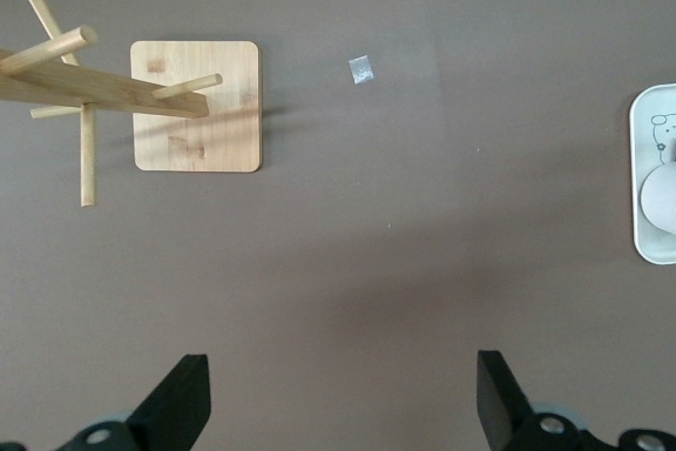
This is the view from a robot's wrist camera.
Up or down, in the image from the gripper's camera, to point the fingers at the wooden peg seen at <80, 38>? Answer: Up.
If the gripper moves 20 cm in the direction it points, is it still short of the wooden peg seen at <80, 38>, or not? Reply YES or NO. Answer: NO.
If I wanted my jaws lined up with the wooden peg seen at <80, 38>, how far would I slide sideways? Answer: 14.3 cm to the left.
